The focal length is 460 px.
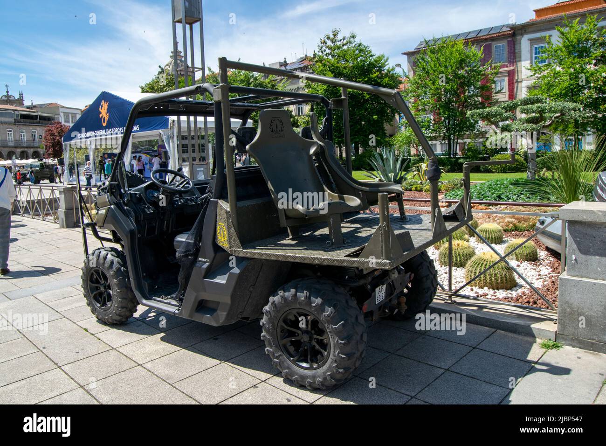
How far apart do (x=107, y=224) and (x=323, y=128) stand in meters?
2.52

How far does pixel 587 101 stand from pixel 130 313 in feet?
82.2

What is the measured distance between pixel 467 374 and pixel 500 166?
2130cm

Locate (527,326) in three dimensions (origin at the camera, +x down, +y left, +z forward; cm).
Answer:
(100, -216, 441)

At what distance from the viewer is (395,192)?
168 inches

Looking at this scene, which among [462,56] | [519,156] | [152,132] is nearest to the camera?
[152,132]

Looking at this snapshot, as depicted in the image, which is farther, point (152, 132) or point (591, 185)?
point (152, 132)

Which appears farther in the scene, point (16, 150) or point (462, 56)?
point (16, 150)

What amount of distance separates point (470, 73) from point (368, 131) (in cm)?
755

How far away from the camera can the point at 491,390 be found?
3.51 meters

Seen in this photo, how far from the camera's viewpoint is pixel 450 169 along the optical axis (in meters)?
28.1

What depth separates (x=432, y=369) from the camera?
3879 millimetres

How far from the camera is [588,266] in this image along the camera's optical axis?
4.04 meters

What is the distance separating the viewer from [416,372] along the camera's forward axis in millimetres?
3848

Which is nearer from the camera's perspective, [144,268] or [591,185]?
[144,268]

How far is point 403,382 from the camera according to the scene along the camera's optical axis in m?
3.68

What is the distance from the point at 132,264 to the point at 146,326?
0.87 m

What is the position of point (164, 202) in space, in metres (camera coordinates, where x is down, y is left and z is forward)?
(-0.22, 1.54, 5.09)

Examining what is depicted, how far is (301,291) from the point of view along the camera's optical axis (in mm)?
3465

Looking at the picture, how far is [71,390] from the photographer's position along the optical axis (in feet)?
12.2

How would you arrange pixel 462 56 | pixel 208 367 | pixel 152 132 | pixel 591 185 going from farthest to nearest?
pixel 462 56
pixel 152 132
pixel 591 185
pixel 208 367

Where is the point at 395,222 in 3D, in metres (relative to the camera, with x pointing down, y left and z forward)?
(0.00, -0.93, 4.59)

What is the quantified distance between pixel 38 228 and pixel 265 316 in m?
11.6
